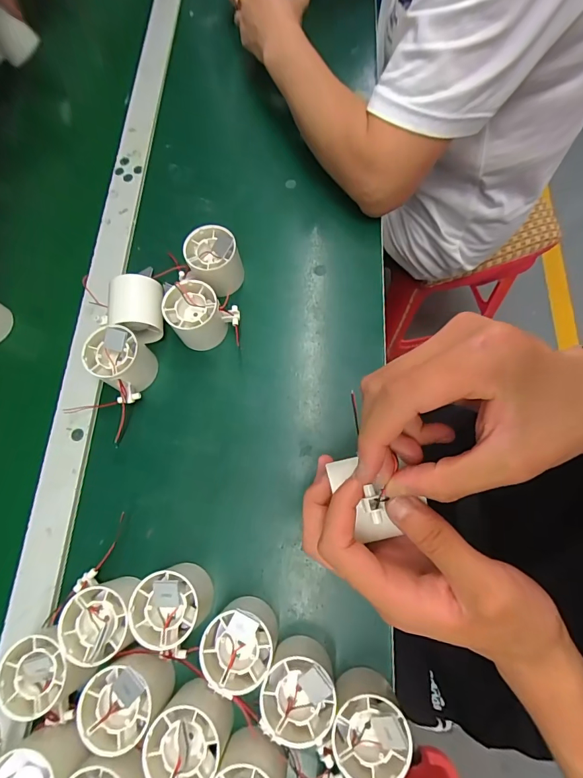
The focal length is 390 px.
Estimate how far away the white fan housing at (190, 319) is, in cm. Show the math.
Opposite edges: (178, 283), (207, 351)
True span ≈ 7.6 cm
Span in pixels = √((207 − 178)² + (351 − 283)²) = 74 px
Depth = focal length × true span ÷ span in pixels = 390 × 7.6 ÷ 74 = 40.1 cm
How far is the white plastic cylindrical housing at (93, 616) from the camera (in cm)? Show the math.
Opposite edges: (96, 584), (96, 667)
True span ≈ 6.8 cm
Span in pixels = 667 − 584 = 83 px
Depth = focal length × true span ÷ span in pixels = 390 × 6.8 ÷ 83 = 32.0 cm
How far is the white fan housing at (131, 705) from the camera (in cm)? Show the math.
Opposite edges: (154, 655), (89, 751)
True span ≈ 9.0 cm
Span in pixels = √((154 − 89)² + (751 − 655)²) = 116 px
Depth = focal length × true span ÷ span in pixels = 390 × 9.0 ÷ 116 = 30.3 cm
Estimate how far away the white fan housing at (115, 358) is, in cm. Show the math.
Opposite edges: (87, 338), (155, 379)
True span ≈ 8.0 cm
Span in pixels = √((155 − 87)² + (379 − 338)²) = 79 px
Depth = focal length × true span ÷ span in pixels = 390 × 8.0 ÷ 79 = 39.5 cm
